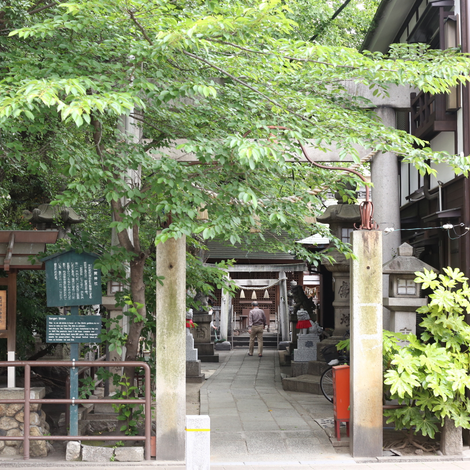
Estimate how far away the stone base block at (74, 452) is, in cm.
767.2
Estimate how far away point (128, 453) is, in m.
7.582
